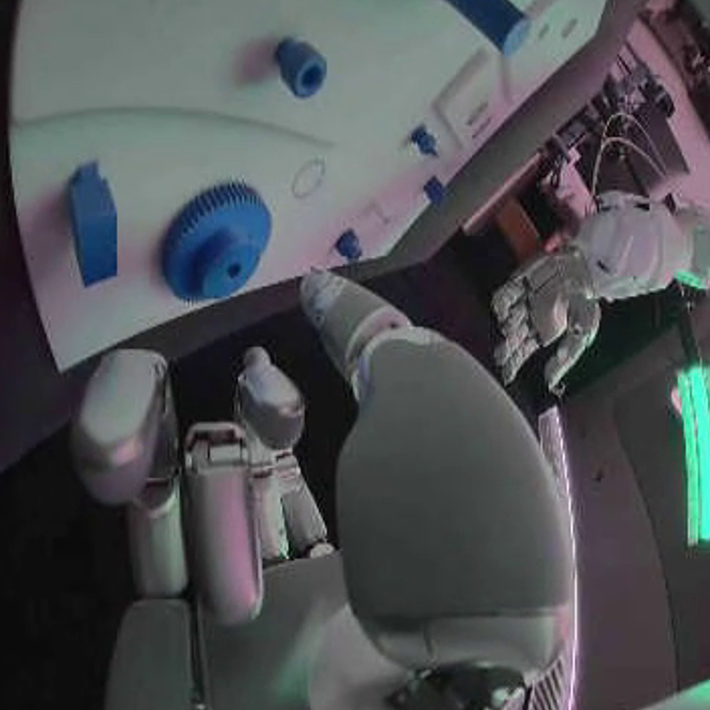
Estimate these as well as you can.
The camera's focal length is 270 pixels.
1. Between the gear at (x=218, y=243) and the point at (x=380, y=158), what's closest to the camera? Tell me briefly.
The gear at (x=218, y=243) is in front.
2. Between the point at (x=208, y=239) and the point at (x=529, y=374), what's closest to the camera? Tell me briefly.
The point at (x=208, y=239) is in front.
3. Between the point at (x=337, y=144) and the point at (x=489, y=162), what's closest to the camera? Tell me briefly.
The point at (x=337, y=144) is in front.
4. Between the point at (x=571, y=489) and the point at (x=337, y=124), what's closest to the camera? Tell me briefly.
The point at (x=337, y=124) is in front.
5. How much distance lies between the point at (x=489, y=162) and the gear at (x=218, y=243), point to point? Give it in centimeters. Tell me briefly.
Best guess: 42.3 cm.
